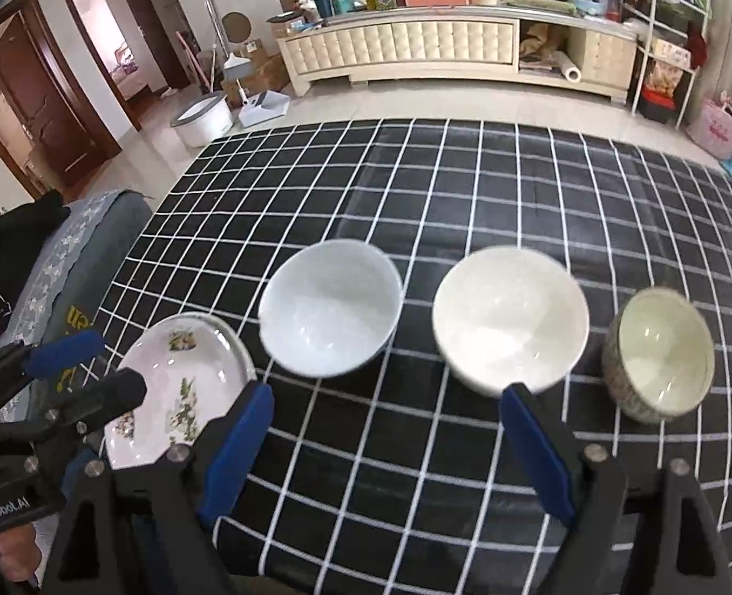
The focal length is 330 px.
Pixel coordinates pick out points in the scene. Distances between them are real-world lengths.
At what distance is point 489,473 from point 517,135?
15.69 inches

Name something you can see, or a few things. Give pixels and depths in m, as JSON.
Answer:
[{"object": "white bowl", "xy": [509, 317], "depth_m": 0.240}, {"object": "flowered white plate", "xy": [180, 382], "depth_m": 0.263}, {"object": "small patterned bowl", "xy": [661, 352], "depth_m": 0.189}, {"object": "pale blue bowl", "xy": [331, 315], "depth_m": 0.272}]

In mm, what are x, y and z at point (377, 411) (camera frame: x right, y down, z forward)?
(8, 86, 240)

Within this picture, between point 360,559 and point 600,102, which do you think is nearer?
point 360,559

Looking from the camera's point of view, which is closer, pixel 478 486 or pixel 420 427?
pixel 478 486

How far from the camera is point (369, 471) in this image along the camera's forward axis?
0.217 m

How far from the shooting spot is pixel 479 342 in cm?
24.2

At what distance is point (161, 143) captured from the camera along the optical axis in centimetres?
174.3

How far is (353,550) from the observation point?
0.187 m

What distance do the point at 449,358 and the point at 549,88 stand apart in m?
1.607

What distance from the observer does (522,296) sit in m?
0.231

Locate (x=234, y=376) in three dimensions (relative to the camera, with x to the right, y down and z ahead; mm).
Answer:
(-104, 62, 240)

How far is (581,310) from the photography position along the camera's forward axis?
7.41 inches

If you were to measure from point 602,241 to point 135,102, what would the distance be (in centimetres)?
435.4

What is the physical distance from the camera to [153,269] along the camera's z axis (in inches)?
15.27

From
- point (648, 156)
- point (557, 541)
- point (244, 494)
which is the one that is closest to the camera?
point (557, 541)

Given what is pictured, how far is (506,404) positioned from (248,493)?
0.739ft

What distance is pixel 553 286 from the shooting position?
0.692 feet
